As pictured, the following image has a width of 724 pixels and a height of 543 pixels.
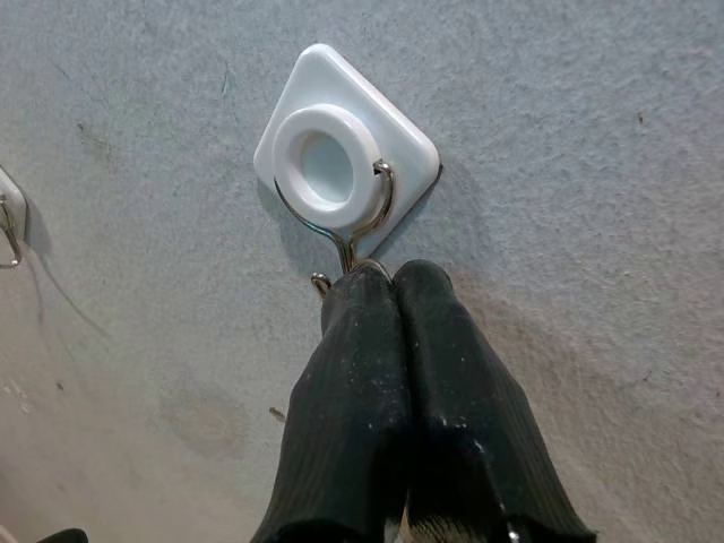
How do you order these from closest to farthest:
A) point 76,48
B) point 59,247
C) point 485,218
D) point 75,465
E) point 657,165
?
1. point 657,165
2. point 485,218
3. point 76,48
4. point 59,247
5. point 75,465

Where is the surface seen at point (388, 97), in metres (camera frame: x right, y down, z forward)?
(0.007, -0.039, 0.107)

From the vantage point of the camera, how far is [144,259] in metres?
0.199

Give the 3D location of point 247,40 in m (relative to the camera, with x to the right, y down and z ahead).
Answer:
(-0.030, -0.060, 0.122)

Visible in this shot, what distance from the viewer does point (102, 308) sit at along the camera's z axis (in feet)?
0.793

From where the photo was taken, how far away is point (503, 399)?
0.203ft

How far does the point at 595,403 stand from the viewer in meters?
0.112

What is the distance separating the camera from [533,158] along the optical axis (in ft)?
0.314

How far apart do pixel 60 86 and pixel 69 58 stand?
0.016 meters

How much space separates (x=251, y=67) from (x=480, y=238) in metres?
0.076

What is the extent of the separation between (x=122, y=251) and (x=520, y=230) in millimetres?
176

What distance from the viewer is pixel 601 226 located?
3.72 inches

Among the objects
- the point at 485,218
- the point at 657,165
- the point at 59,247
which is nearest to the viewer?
the point at 657,165

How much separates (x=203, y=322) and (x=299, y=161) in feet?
0.340

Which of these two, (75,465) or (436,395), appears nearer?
(436,395)

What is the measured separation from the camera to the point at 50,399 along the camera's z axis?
35.8 centimetres

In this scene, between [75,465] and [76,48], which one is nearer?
[76,48]

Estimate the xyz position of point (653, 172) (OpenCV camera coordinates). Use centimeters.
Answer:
(5.5, -1.7, 8.6)

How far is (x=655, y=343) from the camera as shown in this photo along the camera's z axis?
99mm

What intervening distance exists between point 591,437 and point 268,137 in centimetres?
11.5

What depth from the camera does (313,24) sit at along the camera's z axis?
0.110 metres

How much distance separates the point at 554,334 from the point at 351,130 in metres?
0.068
